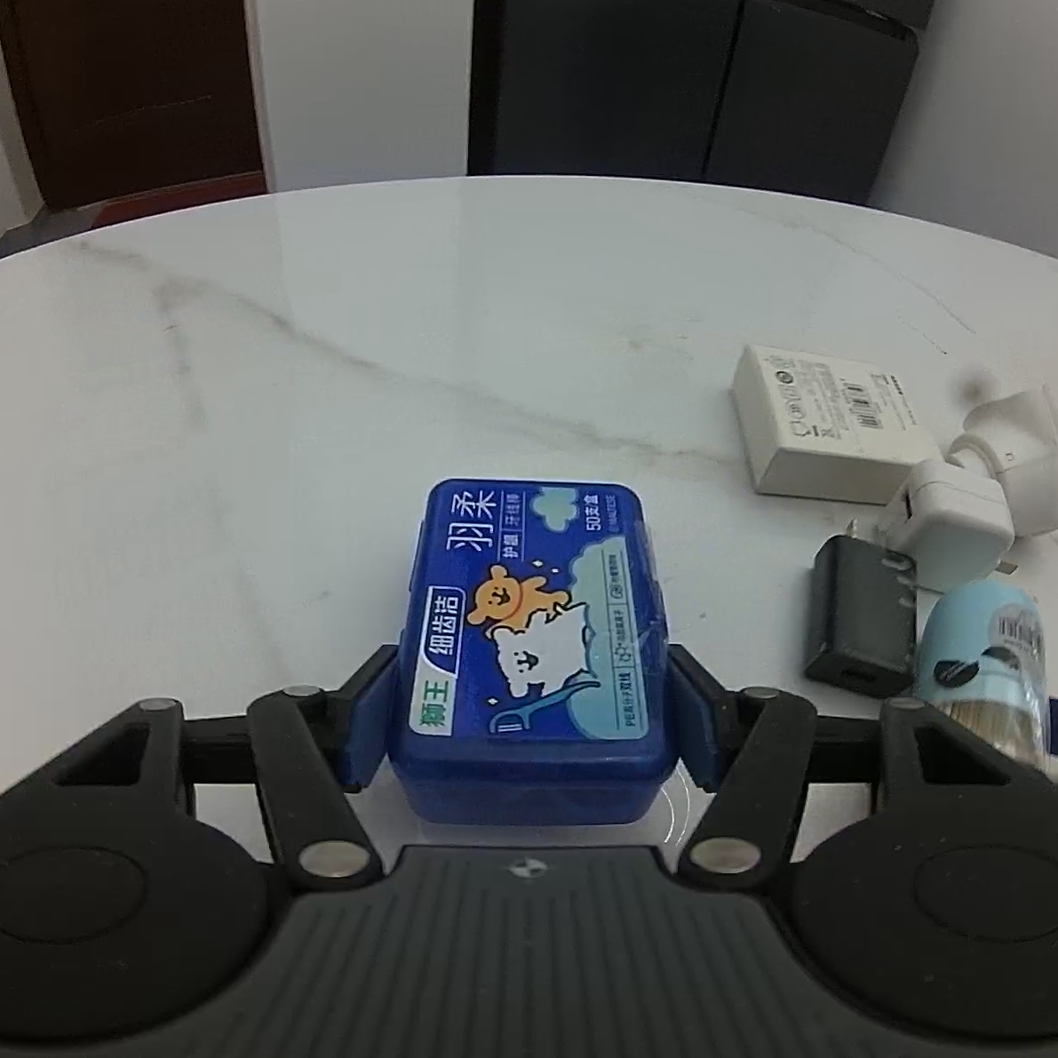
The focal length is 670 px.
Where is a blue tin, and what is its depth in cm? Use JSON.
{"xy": [528, 707], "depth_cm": 12.3}
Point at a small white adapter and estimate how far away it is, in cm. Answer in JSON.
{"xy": [947, 518], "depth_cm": 18.7}
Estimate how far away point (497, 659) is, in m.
0.131
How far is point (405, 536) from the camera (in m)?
0.211
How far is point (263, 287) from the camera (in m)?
0.286
